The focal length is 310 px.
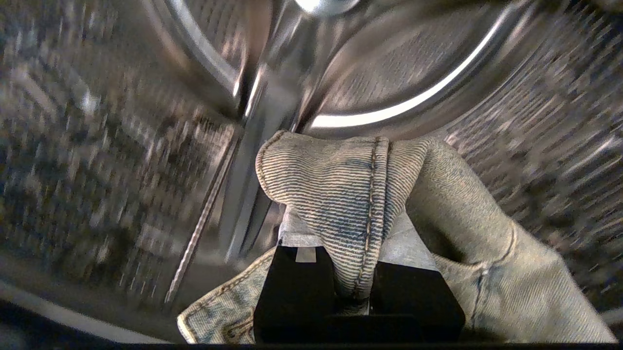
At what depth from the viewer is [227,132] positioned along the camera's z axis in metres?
0.49

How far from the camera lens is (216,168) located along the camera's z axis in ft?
1.40

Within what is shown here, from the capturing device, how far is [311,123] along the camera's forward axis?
560 millimetres

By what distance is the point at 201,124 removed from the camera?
46.8 cm

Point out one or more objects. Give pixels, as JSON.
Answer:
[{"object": "denim", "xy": [340, 194]}]

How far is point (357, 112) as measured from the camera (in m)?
0.56
